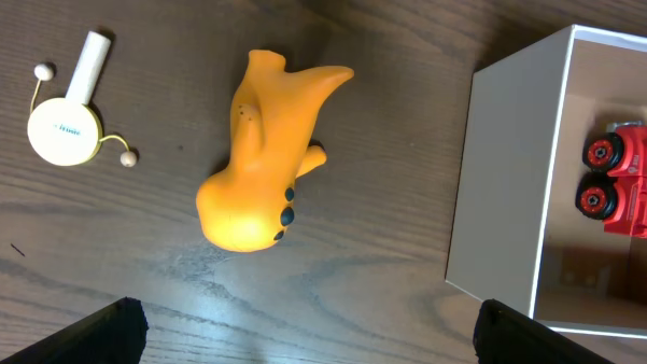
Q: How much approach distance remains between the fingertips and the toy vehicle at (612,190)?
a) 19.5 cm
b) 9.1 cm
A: a
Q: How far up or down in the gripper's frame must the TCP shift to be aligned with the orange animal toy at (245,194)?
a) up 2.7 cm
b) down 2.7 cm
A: b
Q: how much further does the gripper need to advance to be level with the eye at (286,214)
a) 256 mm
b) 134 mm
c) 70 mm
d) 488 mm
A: b
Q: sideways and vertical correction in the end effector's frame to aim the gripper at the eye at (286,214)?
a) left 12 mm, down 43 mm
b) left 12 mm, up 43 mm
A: a
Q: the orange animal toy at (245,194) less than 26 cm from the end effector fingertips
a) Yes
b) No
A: a
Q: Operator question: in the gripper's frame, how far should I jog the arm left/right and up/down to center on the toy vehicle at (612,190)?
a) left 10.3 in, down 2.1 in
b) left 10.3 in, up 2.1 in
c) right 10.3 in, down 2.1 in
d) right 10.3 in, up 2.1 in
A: c
